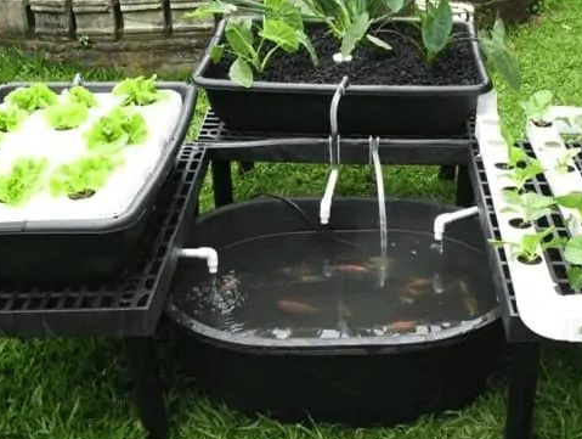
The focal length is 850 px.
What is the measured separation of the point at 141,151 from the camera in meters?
1.59

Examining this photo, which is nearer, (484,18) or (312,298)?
(312,298)

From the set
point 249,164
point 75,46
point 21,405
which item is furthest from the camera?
point 75,46

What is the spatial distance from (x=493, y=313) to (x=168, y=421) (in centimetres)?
62

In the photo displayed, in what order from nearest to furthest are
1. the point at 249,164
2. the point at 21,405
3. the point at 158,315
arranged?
the point at 158,315 → the point at 21,405 → the point at 249,164

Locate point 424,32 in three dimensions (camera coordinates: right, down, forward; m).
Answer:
(0.32, -0.44, 1.99)

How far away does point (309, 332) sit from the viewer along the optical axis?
1.68m

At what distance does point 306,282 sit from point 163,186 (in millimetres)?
383

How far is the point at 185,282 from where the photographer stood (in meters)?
1.83

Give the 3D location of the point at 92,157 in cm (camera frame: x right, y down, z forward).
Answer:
(-34, -11, 150)

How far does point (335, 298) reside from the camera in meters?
1.79

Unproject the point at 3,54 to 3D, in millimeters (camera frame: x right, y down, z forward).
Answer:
(-1166, -671, 3485)

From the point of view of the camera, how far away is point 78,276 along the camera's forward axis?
142cm

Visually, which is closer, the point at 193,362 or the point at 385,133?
the point at 193,362

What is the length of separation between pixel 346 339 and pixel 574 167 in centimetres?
60

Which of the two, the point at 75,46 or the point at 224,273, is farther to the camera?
the point at 75,46

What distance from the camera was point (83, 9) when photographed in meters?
3.31

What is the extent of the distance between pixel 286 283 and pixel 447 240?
15.0 inches

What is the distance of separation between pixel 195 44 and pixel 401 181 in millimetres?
1272

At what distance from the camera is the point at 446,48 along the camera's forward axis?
214 cm

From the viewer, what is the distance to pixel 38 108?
1833mm

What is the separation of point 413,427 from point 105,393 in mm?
605

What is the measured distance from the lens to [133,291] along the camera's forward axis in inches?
55.8
